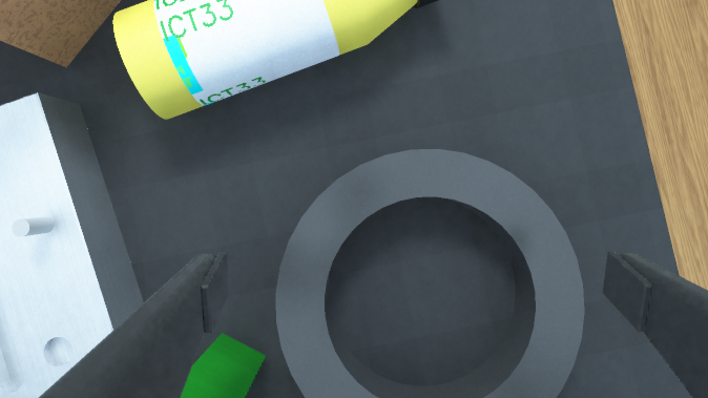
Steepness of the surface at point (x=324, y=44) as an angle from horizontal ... 63°
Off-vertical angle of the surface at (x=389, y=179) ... 90°
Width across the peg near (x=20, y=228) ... 0.006 m
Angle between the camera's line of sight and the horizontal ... 89°
